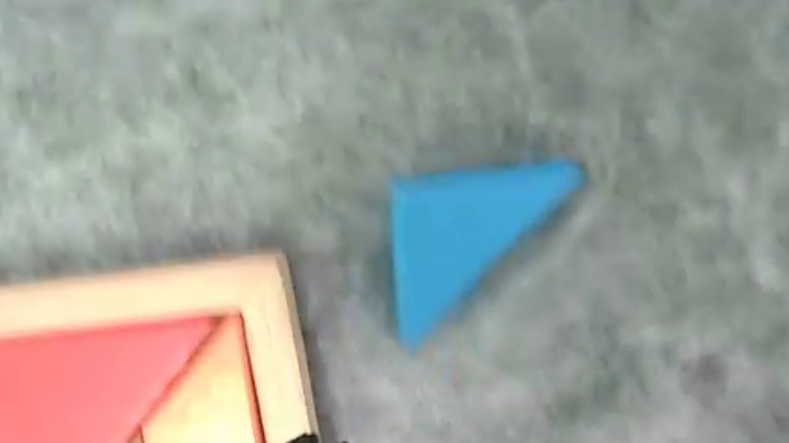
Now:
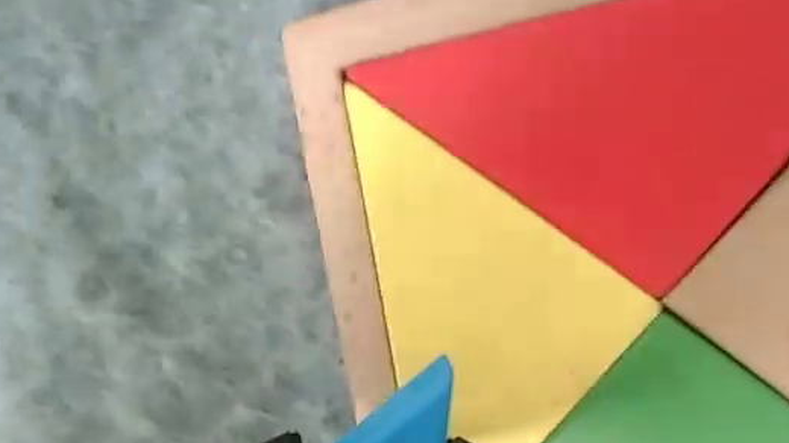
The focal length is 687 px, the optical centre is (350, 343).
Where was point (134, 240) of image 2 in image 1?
out of view
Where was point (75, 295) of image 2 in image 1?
out of view
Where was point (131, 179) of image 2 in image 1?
out of view
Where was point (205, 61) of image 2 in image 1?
out of view
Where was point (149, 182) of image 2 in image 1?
out of view
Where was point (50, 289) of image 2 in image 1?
out of view
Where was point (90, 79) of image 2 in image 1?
out of view
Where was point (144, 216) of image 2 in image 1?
out of view
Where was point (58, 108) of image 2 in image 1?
out of view
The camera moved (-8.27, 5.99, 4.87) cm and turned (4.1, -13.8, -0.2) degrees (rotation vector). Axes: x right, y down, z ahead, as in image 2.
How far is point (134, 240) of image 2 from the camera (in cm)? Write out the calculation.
Match in image 1: out of view, so can't triangulate
Estimated depth ≈ 18.4 cm
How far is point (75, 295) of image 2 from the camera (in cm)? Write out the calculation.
Match in image 1: out of view, so can't triangulate
Estimated depth ≈ 19.8 cm
